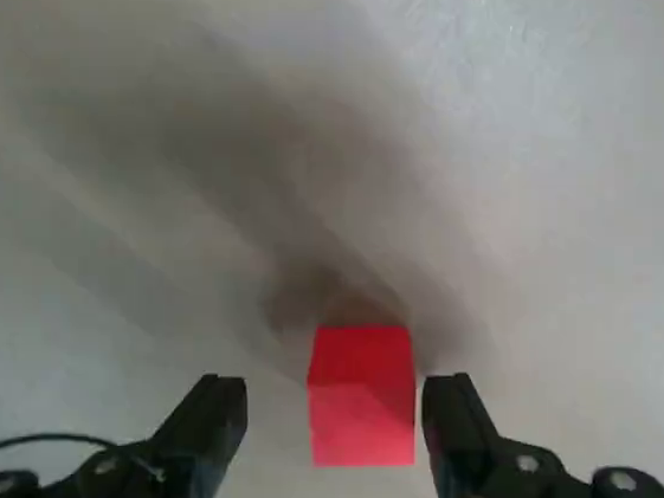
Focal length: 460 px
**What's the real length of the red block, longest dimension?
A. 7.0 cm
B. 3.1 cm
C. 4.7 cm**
C.

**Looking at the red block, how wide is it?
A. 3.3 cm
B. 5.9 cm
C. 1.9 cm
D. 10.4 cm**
A.

